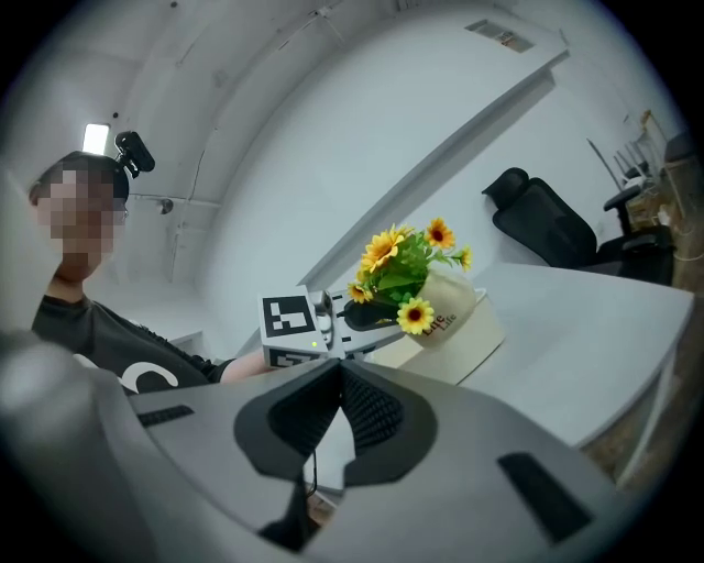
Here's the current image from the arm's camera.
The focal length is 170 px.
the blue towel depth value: Not in this picture
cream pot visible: Yes
